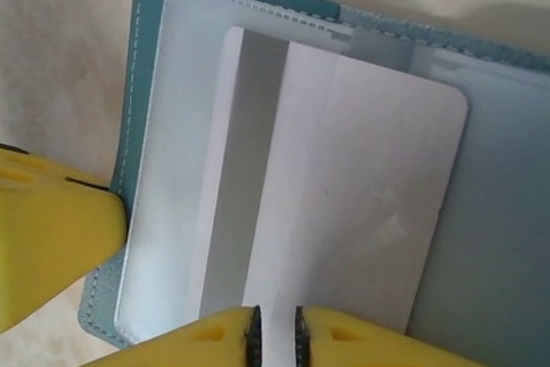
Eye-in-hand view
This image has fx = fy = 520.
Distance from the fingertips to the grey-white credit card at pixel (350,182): 3.0 cm.
